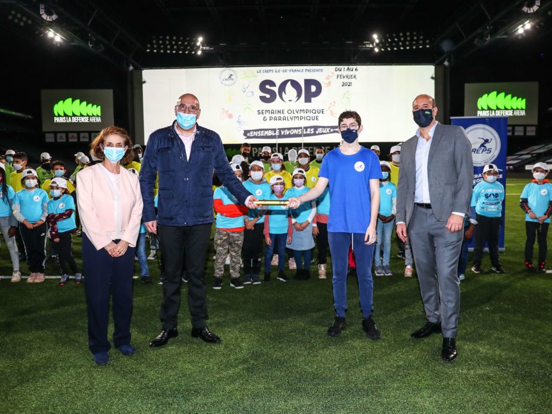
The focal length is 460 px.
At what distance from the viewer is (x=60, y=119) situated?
19.4 meters

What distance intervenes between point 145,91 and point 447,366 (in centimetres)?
1599

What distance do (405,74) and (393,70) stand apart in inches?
17.9

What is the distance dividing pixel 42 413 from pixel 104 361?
84cm

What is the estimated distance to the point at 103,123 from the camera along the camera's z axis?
19.0m

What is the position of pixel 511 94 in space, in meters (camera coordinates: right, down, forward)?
(11.38, -5.44, 22.11)

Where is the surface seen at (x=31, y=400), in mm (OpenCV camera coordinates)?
(-1730, 1370, 3265)

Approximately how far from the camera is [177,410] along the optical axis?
10.2 feet

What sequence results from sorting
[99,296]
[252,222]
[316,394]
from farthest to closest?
[252,222]
[99,296]
[316,394]

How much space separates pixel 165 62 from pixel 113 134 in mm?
15733

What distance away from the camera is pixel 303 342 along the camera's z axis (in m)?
4.39

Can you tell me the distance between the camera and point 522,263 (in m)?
8.03

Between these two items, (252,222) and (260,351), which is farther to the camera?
(252,222)

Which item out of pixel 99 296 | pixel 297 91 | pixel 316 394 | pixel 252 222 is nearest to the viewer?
pixel 316 394

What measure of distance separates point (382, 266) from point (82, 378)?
5005 mm

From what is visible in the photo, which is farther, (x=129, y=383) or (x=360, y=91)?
(x=360, y=91)

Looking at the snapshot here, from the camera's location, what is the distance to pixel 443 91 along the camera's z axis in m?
17.6

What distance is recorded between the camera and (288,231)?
24.4ft

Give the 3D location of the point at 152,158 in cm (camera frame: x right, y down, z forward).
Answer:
(-112, -44, 421)

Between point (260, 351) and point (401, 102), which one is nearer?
point (260, 351)

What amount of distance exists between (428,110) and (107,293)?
324cm

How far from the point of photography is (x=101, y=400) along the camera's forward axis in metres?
3.25

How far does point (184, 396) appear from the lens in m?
3.30
